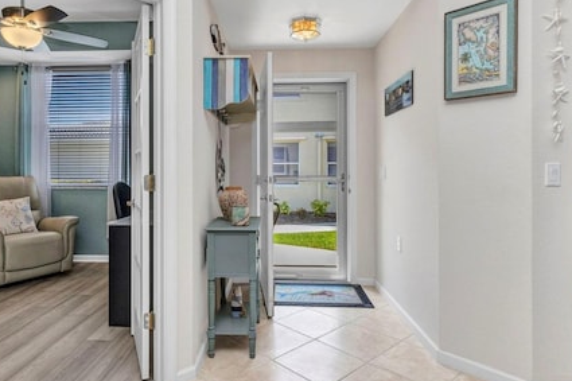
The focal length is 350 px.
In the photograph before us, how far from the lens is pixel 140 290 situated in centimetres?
197

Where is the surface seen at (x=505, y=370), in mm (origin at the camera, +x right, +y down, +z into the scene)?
(1110, 914, 1947)

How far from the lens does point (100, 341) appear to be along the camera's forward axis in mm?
2297

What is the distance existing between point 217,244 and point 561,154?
182 cm

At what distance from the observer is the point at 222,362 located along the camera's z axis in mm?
2090

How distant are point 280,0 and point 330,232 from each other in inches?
92.2

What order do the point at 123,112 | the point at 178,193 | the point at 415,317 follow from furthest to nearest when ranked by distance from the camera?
the point at 123,112 > the point at 415,317 > the point at 178,193

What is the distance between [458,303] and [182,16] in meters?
2.18

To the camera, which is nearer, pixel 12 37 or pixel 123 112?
pixel 12 37

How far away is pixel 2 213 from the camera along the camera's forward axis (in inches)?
134

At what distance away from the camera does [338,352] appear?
2.27 meters

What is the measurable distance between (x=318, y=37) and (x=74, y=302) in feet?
10.2

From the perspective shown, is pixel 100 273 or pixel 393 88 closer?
pixel 393 88

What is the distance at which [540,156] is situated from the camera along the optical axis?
5.89 ft

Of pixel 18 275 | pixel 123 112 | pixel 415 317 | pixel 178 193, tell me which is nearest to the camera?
pixel 178 193

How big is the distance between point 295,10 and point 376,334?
2396 mm

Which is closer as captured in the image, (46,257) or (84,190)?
(46,257)

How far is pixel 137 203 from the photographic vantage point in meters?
2.01

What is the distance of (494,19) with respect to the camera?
72.7 inches

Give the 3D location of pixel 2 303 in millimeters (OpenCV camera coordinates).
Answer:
(-2406, 948, 2838)

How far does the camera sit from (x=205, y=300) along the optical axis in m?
2.14

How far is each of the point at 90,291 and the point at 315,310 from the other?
207 cm

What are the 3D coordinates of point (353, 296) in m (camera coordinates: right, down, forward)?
(0.58, 0.93, 3.22)
